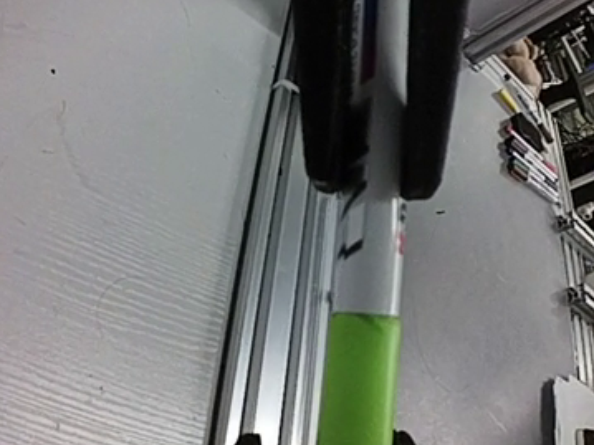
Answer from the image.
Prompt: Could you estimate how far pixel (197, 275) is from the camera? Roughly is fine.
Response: about 36 cm

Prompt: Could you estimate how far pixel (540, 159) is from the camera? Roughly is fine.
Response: about 79 cm

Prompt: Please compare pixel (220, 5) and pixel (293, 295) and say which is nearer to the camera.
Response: pixel (293, 295)

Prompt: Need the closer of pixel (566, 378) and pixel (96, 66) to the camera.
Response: pixel (96, 66)

